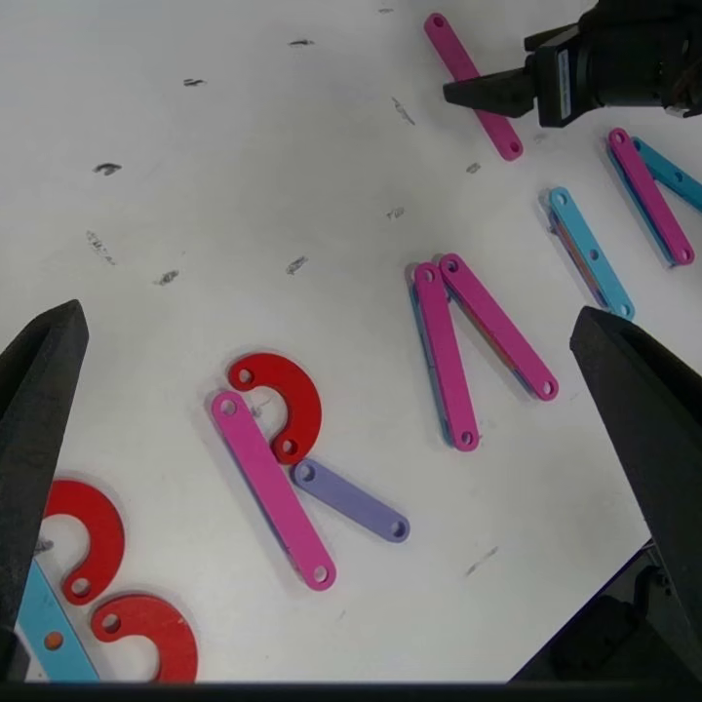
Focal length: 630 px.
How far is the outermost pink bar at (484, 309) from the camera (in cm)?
45.8
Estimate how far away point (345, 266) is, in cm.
42.6
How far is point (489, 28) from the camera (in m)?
0.513
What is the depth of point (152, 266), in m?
0.382
